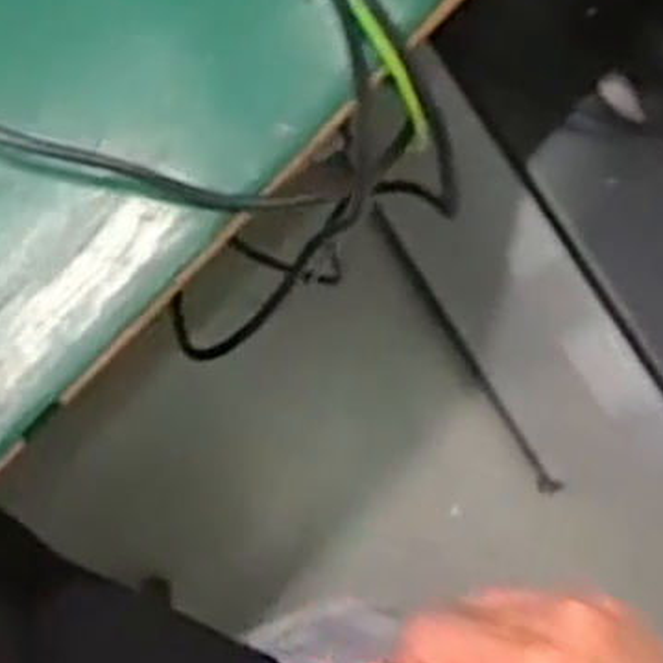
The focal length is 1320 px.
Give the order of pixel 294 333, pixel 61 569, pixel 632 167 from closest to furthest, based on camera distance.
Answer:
pixel 61 569, pixel 632 167, pixel 294 333

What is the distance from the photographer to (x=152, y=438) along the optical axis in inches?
45.02

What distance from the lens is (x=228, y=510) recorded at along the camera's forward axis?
1181 millimetres

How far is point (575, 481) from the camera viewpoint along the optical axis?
3.936 ft

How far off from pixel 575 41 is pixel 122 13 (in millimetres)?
368

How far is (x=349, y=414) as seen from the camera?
3.910 ft

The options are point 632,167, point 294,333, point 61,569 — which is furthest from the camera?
point 294,333

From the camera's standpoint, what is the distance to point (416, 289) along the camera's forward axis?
1163mm

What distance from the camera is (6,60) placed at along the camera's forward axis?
18.56 inches

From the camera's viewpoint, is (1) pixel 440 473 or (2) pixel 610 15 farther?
(1) pixel 440 473

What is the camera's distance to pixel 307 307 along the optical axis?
45.23 inches

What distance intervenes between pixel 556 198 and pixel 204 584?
57.5cm

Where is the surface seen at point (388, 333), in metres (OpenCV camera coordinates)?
(0.049, 0.000, 1.174)

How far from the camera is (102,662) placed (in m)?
0.54

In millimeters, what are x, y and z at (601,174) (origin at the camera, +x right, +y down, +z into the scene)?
(149, -88, 749)

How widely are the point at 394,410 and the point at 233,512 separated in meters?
0.17

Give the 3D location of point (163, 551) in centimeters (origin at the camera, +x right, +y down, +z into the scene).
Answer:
(-14.6, 18.7, 116.6)

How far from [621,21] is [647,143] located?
72mm

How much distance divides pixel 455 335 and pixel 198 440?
240mm

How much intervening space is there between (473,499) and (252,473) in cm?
19.6

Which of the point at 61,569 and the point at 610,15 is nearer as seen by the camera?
the point at 61,569

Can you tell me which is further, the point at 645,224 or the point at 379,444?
the point at 379,444

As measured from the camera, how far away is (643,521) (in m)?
1.19
